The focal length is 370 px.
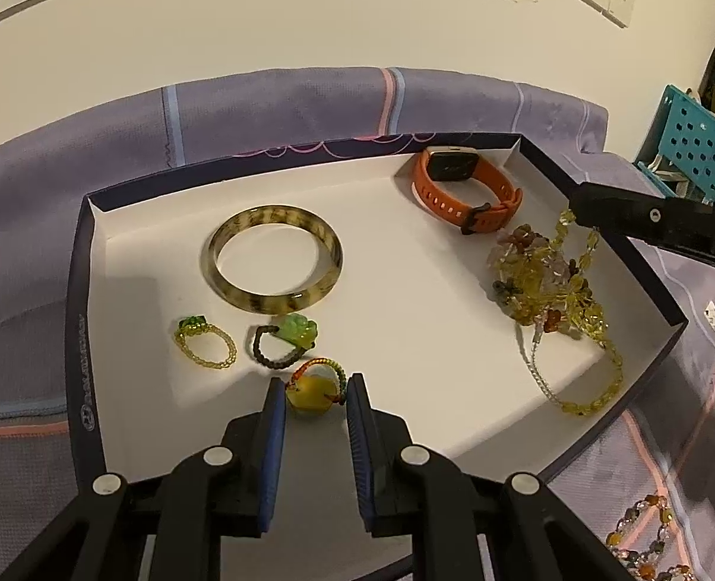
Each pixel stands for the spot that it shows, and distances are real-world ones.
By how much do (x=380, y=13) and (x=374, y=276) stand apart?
0.217m

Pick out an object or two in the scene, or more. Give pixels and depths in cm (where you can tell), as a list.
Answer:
- yellow bead necklace (581, 304)
- orange watch (462, 185): 23.3 cm
- striped bangle (278, 265)
- white-lined box (628, 268)
- yellow bead charm (310, 396): 12.1 cm

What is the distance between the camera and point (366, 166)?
20.8cm

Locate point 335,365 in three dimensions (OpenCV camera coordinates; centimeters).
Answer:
(-0.8, 2.8, 13.3)

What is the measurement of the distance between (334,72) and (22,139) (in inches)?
9.19

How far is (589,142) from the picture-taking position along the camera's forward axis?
0.433 meters

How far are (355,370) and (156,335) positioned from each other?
0.084 metres

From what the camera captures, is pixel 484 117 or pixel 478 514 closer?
pixel 478 514

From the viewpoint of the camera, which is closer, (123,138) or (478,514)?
(478,514)

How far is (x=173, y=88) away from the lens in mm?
195

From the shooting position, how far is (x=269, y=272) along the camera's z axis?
6.36 inches

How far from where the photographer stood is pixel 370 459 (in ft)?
0.263

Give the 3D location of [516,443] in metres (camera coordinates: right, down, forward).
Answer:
(0.068, 0.062, 0.132)

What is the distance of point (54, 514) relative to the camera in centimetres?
7.9

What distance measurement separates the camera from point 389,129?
28.3cm

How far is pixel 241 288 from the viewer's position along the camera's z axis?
0.505ft

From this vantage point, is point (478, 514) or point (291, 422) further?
point (291, 422)

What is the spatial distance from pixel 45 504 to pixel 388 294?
0.569ft
